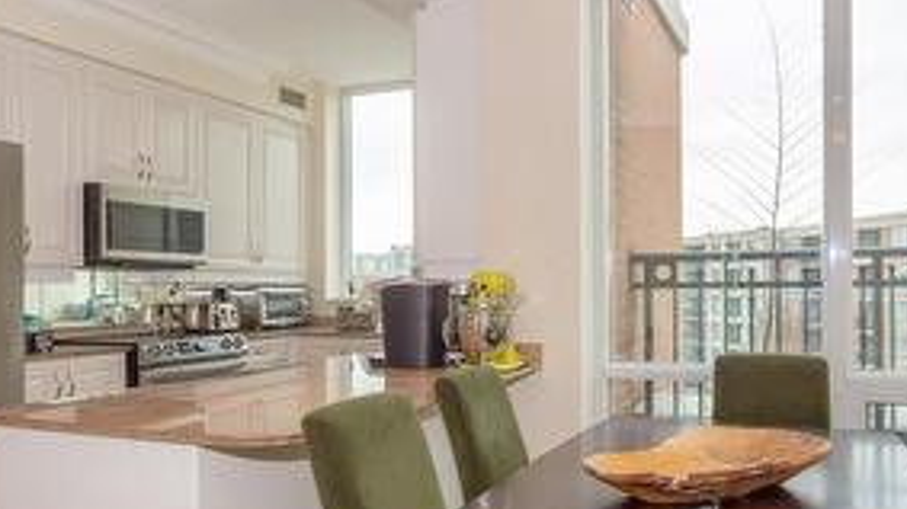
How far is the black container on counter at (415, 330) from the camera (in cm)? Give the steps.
Edge pixels: (415, 280), (415, 369)
Actual span ≈ 32.5 cm
Span in the image = 369 - 280 = 89 px
Focal length ≈ 830 px
Depth = focal length × actual span / span in the image = 830 × 32.5 / 89 = 303.1 cm
